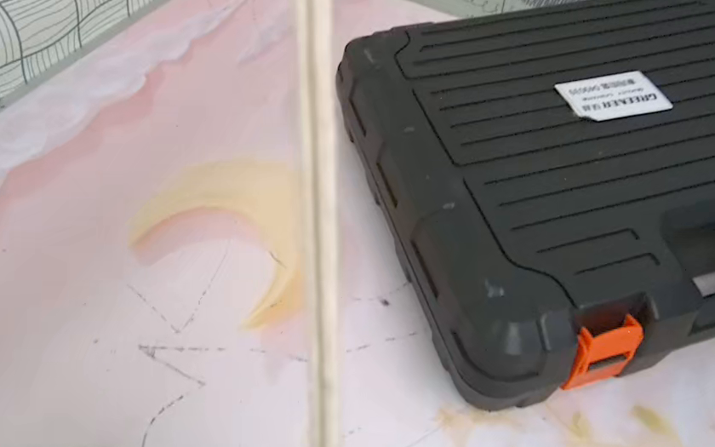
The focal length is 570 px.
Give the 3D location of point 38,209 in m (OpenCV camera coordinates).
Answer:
(-0.245, -0.011, 0.428)

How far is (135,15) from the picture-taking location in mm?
625

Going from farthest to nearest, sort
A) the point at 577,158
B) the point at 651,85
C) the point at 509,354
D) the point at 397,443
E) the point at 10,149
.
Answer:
the point at 10,149, the point at 651,85, the point at 577,158, the point at 397,443, the point at 509,354

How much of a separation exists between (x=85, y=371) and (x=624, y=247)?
0.32 metres

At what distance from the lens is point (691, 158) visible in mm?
374

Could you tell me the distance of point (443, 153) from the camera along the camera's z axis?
1.206 feet

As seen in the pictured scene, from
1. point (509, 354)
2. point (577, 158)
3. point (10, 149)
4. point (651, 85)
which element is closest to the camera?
point (509, 354)

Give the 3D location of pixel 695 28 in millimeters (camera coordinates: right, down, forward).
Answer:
(273, -150, 469)

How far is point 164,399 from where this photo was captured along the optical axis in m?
0.34

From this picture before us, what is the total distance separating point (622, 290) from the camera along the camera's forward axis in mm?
308

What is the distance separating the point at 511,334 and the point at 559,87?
0.649ft

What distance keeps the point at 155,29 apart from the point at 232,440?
41.6cm

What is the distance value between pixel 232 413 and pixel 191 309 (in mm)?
75

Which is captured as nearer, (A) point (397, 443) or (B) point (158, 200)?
(A) point (397, 443)

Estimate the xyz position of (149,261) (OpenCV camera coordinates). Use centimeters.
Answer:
(-14.9, 2.4, 40.3)

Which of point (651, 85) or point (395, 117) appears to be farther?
point (651, 85)

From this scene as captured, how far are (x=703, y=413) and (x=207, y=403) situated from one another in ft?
0.96

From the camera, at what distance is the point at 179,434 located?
0.33 m

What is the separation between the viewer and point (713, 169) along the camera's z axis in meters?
0.37

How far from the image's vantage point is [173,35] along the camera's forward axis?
57.3cm

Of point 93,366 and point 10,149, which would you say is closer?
point 93,366

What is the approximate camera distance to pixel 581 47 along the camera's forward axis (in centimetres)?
44.8

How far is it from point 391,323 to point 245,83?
10.54 inches
